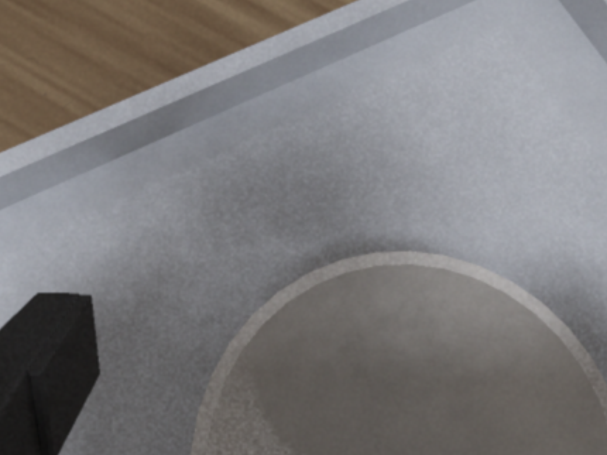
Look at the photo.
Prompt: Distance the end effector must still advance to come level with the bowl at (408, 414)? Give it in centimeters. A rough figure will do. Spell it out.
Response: Five centimetres

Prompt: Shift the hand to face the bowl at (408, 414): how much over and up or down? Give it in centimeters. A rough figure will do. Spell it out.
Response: One centimetre to the right; five centimetres down

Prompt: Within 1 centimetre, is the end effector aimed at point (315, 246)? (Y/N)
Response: N

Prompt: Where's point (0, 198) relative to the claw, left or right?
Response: Left

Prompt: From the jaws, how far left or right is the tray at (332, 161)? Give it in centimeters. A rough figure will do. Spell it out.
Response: One centimetre to the left

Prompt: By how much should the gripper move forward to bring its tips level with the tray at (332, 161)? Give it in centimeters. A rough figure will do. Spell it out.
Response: Ten centimetres

